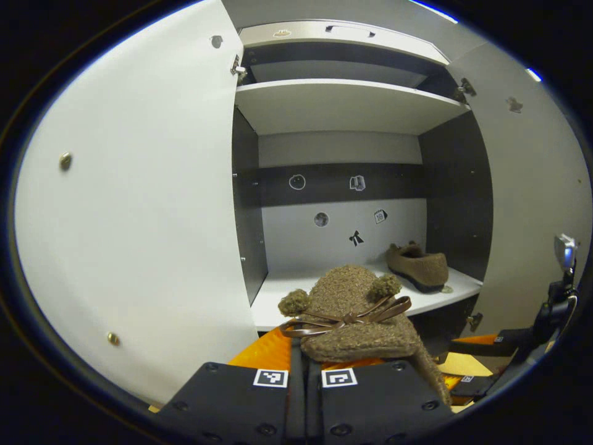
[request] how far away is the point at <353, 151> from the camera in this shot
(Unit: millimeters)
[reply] 508 millimeters.
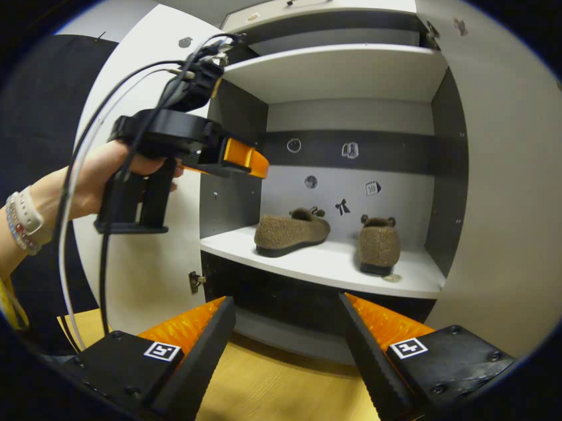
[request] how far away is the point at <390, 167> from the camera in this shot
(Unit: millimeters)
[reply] 484 millimeters.
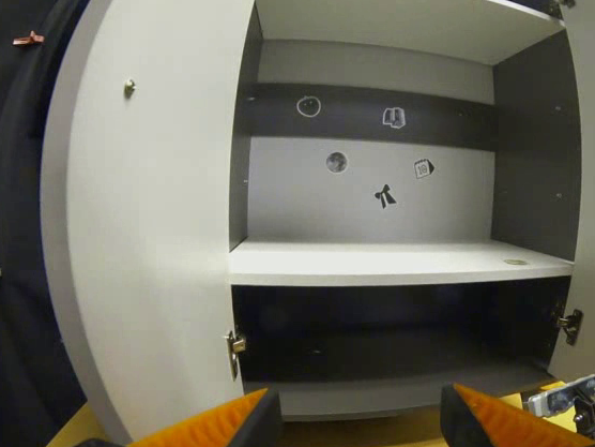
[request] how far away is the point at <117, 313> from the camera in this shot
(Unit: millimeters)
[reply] 141 millimeters.
